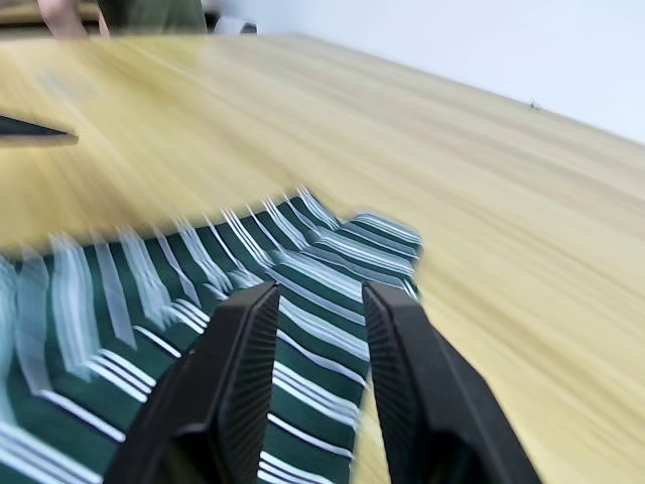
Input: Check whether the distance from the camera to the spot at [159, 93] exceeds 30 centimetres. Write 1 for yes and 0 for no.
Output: 1
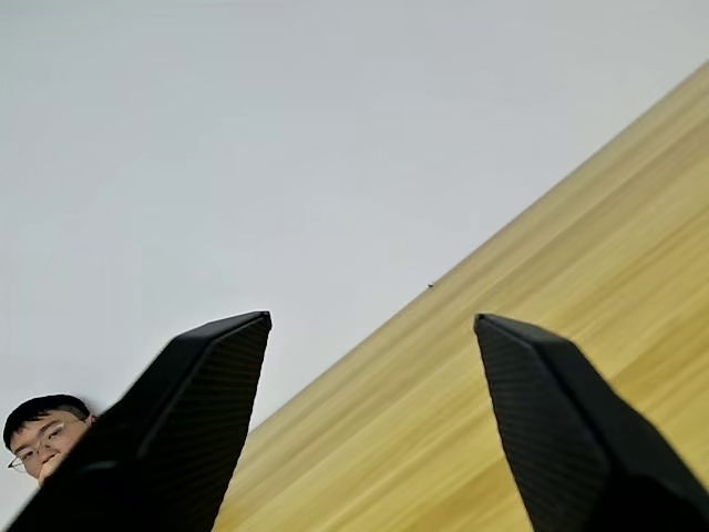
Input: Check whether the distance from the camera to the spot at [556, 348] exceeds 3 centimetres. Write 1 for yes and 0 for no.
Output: 1
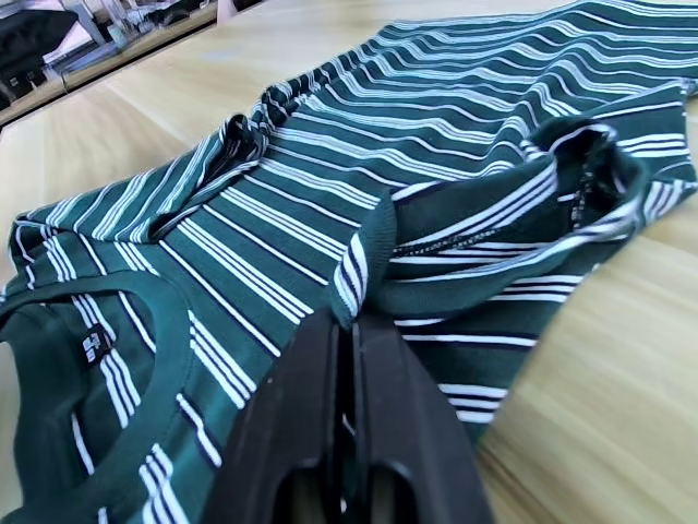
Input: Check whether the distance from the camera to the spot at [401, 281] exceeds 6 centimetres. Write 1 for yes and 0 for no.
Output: 1
